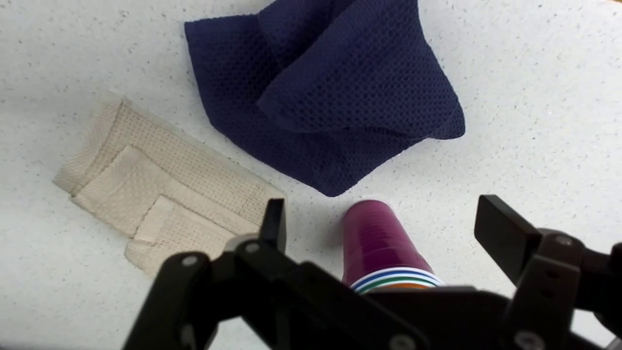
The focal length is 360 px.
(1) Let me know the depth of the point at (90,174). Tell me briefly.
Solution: The point at (90,174) sits about 308 mm away.
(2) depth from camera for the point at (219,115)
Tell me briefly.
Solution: Around 313 mm.
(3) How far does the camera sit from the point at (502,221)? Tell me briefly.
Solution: That's 136 mm.
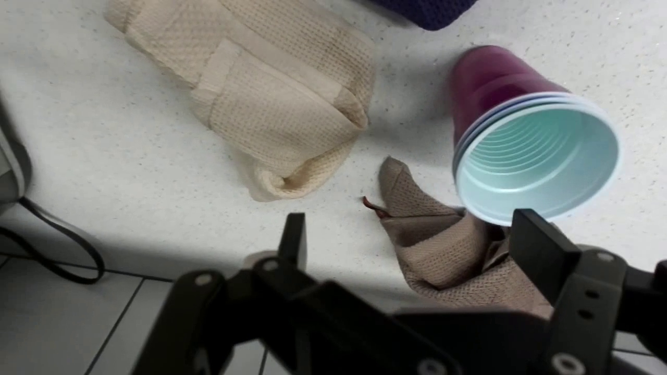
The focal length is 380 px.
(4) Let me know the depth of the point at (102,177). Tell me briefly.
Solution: The point at (102,177) sits about 458 mm away.
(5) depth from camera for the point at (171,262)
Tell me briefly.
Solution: Around 549 mm.
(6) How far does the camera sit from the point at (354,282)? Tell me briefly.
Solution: That's 526 mm.
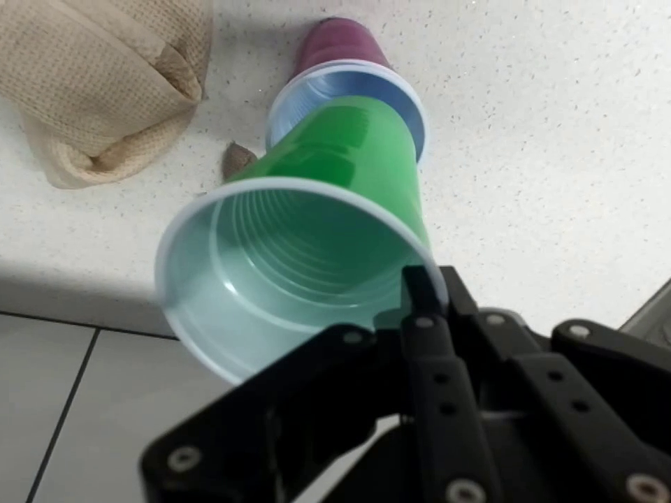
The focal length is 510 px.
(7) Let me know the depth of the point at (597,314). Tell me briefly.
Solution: The point at (597,314) sits about 570 mm away.
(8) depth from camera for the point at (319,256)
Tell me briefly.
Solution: Around 217 mm.
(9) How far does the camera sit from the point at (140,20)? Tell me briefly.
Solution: That's 346 mm.
